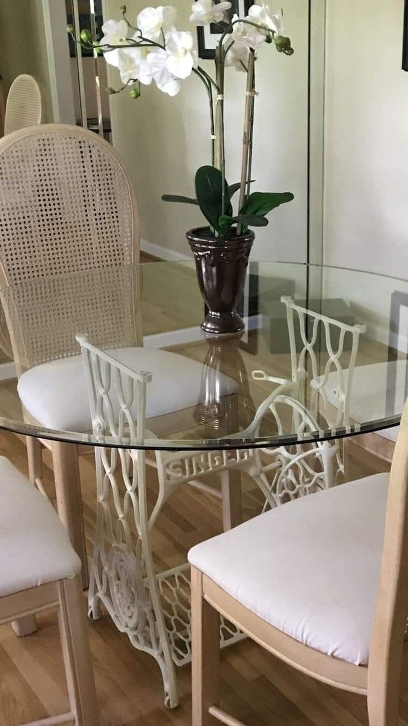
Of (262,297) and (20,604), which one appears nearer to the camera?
(20,604)

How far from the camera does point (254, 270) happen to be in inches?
92.3

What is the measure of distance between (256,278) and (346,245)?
1249mm

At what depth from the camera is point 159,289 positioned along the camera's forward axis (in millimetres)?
2193

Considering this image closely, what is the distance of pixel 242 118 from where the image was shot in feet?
10.9

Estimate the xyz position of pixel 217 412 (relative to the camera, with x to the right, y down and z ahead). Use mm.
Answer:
(24, 88, 1399)

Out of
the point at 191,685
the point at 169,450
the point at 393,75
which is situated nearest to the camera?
the point at 169,450

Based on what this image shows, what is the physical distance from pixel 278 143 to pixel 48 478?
178 centimetres

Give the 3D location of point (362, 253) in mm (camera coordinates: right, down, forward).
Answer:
(659, -455, 3285)

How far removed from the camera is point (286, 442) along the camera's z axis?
1.26m

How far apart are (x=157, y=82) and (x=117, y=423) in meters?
0.66

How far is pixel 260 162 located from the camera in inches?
136

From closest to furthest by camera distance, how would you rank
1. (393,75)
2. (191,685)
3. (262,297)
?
(191,685)
(262,297)
(393,75)

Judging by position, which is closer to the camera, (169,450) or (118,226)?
(169,450)

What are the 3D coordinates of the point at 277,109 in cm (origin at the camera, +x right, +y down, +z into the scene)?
(31, -109, 338)

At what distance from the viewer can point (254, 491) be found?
2.47m

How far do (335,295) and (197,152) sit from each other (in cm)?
150

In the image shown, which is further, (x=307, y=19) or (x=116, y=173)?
(x=307, y=19)

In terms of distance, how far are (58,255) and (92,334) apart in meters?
0.44

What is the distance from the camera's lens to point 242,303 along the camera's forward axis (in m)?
2.01

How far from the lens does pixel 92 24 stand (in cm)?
287

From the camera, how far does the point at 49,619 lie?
1.94 meters

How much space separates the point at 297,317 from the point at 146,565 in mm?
688
